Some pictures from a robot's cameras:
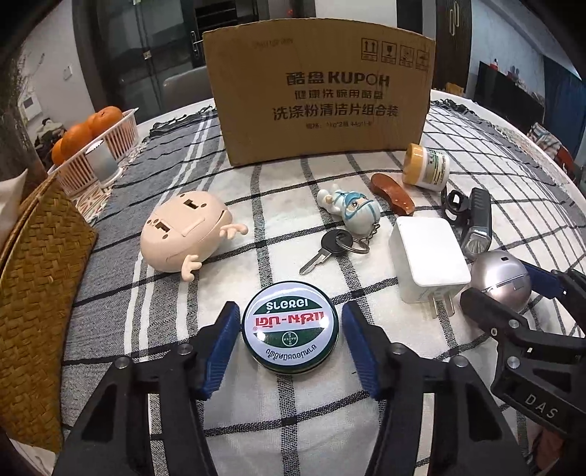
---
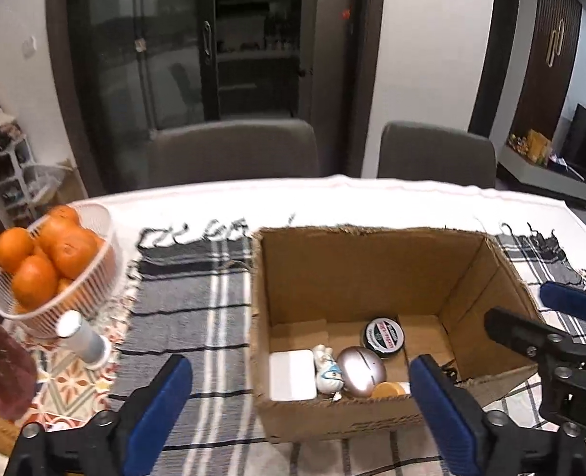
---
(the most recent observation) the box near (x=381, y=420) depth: 180 mm
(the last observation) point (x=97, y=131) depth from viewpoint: 1327 mm
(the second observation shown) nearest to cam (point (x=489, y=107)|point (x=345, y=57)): point (x=345, y=57)
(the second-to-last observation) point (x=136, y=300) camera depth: 138 mm
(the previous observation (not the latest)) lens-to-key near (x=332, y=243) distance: 151 mm
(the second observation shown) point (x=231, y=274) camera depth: 411 mm
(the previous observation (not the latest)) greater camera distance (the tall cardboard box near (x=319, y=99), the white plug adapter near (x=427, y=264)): the tall cardboard box
